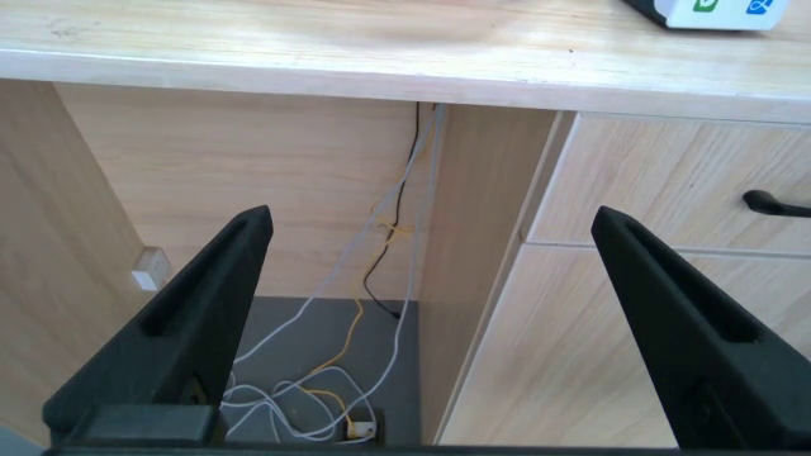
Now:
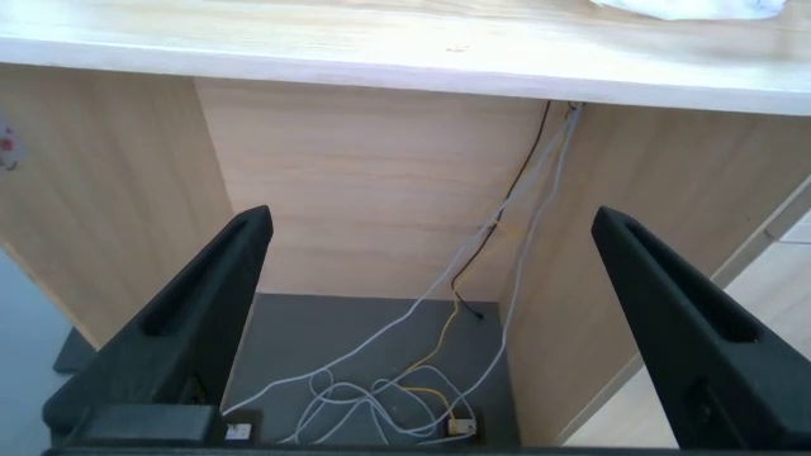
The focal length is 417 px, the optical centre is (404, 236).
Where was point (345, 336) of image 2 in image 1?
[252, 336]
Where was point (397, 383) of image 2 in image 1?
[300, 385]
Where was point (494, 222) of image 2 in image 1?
[387, 219]
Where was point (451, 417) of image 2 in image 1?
[348, 420]
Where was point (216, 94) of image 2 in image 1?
[74, 89]
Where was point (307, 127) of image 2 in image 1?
[177, 123]
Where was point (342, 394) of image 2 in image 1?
[242, 397]
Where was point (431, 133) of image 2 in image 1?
[305, 129]
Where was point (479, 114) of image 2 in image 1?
[350, 108]
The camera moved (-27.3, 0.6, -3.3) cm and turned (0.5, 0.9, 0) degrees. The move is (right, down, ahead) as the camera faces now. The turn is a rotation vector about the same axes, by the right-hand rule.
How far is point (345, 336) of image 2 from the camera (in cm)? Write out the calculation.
Same point in image 1: (252, 336)
Lens distortion: small
Corrected for the turn = (252, 336) rotated by (-0.5, -0.9, 0) degrees = (244, 340)
Disparity in x = 244 − 345 = -101 px
Pixels from centre = 244 − 404 = -160 px
Depth = (focal length × move right − pixels from centre × move ahead) ÷ disparity = (417 × (-27.3) − (-160) × (-3.3)) ÷ (-101) = (-11384.1 − 528) ÷ (-101) = -11912.1 ÷ (-101) = 117.9 cm
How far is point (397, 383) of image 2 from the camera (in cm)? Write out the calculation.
Same point in image 1: (300, 385)
Lens distortion: small
Corrected for the turn = (300, 385) rotated by (-0.5, -0.9, 0) degrees = (293, 390)
Disparity in x = 293 − 397 = -104 px
Pixels from centre = 293 − 404 = -111 px
Depth = (focal length × move right − pixels from centre × move ahead) ÷ disparity = (417 × (-27.3) − (-111) × (-3.3)) ÷ (-104) = (-11384.1 − 366.3) ÷ (-104) = -11750.4 ÷ (-104) = 113.0 cm
